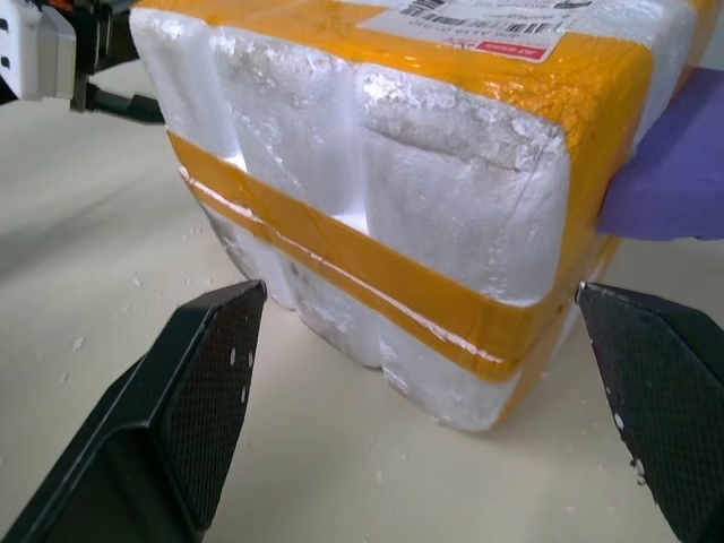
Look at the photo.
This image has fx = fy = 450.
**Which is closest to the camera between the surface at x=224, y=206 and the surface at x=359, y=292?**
The surface at x=359, y=292 sits closer.

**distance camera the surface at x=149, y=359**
Estimated at 0.067 meters.

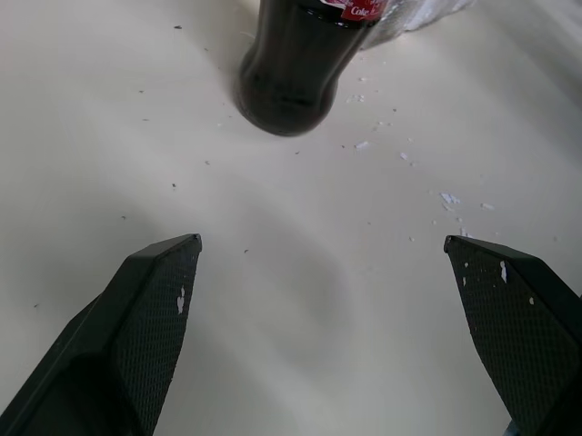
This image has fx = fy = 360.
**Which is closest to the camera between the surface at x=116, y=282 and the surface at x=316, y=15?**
The surface at x=116, y=282 sits closer.

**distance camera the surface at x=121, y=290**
Estimated at 0.067 meters.

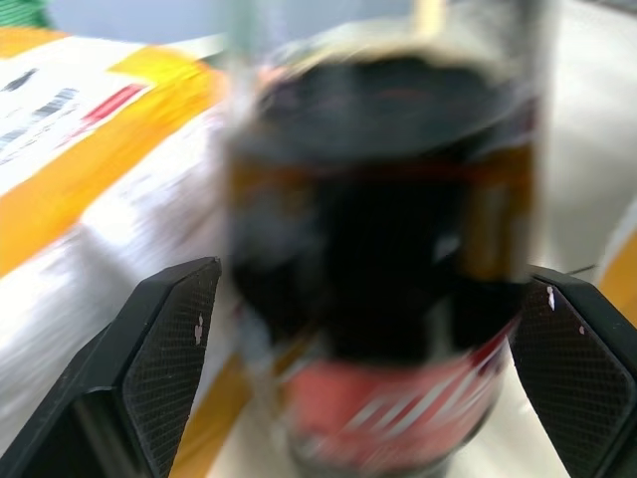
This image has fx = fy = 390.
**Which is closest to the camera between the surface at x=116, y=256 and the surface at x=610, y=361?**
The surface at x=610, y=361 sits closer.

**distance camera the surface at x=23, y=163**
Estimated at 0.109 meters.

